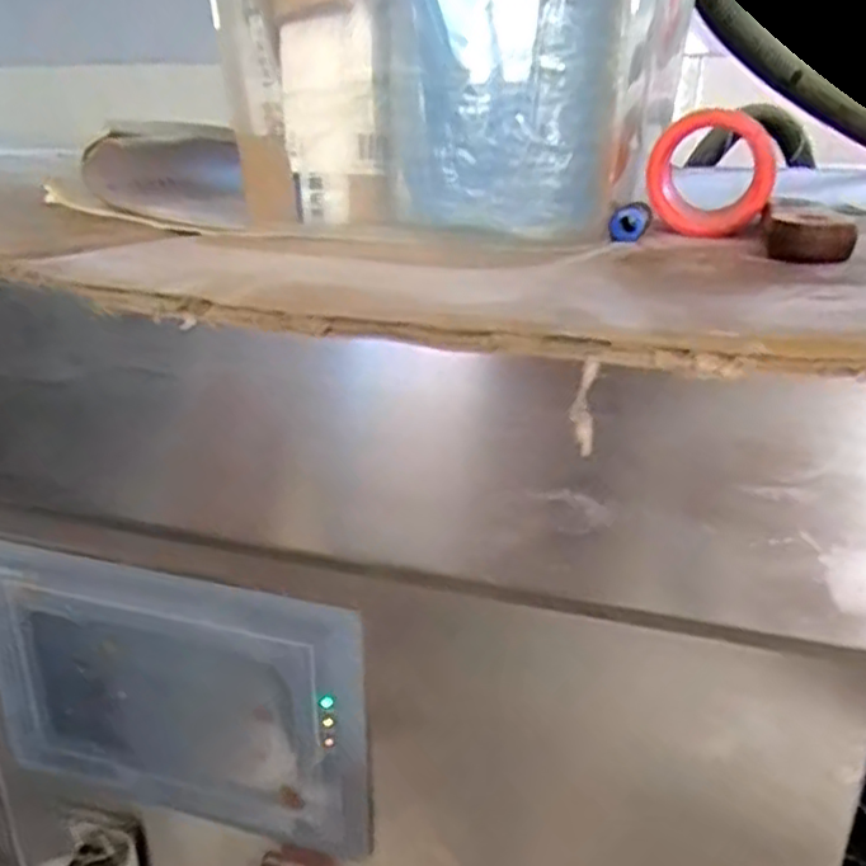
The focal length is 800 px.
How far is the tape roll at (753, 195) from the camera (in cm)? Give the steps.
Opposite edges: (645, 170), (777, 170)
True size ≈ 5.9 cm
Size in the image = 777 − 645 = 132 px
Depth = focal length × true size / size in the image = 800 × 5.9 / 132 = 35.8 cm
